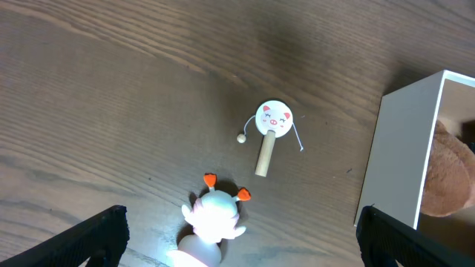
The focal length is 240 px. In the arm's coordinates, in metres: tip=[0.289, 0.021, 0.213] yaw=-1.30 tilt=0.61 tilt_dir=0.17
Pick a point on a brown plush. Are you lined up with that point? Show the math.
Brown plush: pixel (449, 188)
Spot straight below the gripper: (225, 185)
Gap right in the image ≈ 0.237 m
Gap up in the image ≈ 0.004 m
Image right, in the arm's axes = (cos(yaw), sin(yaw)) = (cos(-1.30), sin(-1.30)) = (0.267, -0.964)
Image up, in the arm's axes = (-sin(yaw), cos(yaw)) = (0.964, 0.267)
Move = gap right * image right + gap up * image up = 0.237 * (0.267, -0.964) + 0.004 * (0.964, 0.267) = (0.067, -0.227) m
Target = tip + move = (0.289, 0.021) + (0.067, -0.227) = (0.356, -0.206) m
Distance to move = sqrt(0.067^2 + (-0.227)^2) = 0.237 m
Lined up (within 0.02 m)? 0.237 >= 0.02, so no
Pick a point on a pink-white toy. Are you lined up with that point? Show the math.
Pink-white toy: pixel (213, 214)
Spot straight below the gripper: (225, 185)
Gap right in the image ≈ -0.014 m
Gap up in the image ≈ -0.029 m
Image right, in the arm's axes = (cos(yaw), sin(yaw)) = (cos(-1.30), sin(-1.30)) = (0.267, -0.964)
Image up, in the arm's axes = (-sin(yaw), cos(yaw)) = (0.964, 0.267)
Move = gap right * image right + gap up * image up = -0.014 * (0.267, -0.964) + (-0.029) * (0.964, 0.267) = (-0.032, 0.006) m
Target = tip + move = (0.289, 0.021) + (-0.032, 0.006) = (0.257, 0.027) m
Distance to move = sqrt((-0.032)^2 + 0.006^2) = 0.033 m
Lined up (within 0.02 m)? 0.033 >= 0.02, so no
